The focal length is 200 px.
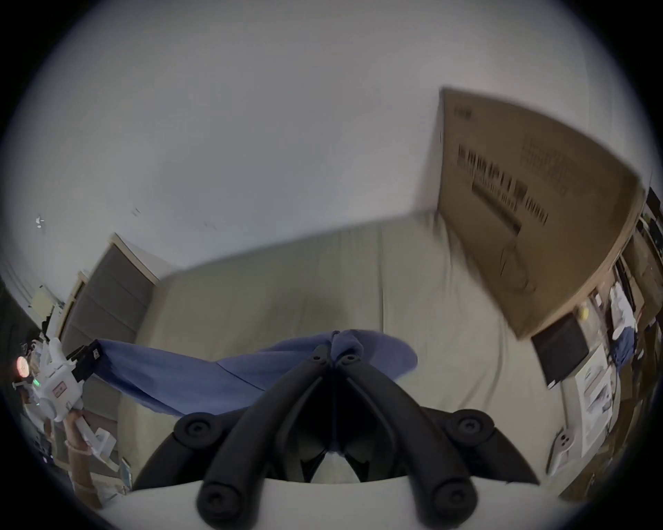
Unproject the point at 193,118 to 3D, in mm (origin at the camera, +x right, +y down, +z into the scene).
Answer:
(-411, -439, 381)

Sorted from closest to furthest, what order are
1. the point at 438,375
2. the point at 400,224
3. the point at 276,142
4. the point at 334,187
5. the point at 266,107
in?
the point at 438,375
the point at 266,107
the point at 276,142
the point at 334,187
the point at 400,224

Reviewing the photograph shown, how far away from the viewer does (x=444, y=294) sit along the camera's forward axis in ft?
1.554

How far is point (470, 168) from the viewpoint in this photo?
435mm

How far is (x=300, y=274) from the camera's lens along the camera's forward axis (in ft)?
2.048

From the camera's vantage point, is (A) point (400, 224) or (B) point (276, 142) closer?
(B) point (276, 142)

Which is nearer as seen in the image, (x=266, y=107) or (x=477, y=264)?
(x=266, y=107)

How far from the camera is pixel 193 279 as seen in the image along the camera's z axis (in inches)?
29.25

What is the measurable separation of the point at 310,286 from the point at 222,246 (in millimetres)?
468

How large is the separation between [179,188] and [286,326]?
0.620 metres

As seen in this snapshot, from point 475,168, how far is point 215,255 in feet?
3.381

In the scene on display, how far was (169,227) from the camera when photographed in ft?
2.134

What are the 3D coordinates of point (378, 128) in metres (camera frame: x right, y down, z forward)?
(0.140, -0.407, 0.483)

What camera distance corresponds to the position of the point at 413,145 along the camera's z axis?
523 mm

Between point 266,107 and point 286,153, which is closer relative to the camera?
point 266,107

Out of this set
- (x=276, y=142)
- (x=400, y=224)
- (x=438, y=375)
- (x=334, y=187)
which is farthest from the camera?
(x=400, y=224)

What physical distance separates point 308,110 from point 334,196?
0.302 m

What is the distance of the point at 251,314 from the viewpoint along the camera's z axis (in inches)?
21.92

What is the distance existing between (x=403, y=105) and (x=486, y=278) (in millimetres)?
569

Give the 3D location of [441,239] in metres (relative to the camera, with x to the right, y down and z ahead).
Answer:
(0.379, -0.090, 0.608)

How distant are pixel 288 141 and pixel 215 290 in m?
0.580

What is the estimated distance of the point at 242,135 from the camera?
0.459 meters

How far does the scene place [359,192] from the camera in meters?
0.647
